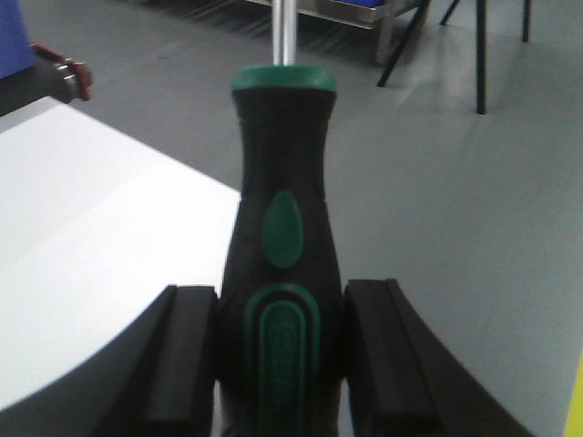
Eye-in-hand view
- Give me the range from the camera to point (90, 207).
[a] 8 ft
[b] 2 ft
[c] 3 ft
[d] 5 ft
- [b] 2 ft
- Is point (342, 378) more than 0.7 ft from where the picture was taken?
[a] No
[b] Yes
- [a] No
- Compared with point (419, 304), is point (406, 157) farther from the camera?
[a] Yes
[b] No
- [a] Yes
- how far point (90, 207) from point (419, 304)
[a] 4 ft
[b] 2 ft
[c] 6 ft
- [a] 4 ft
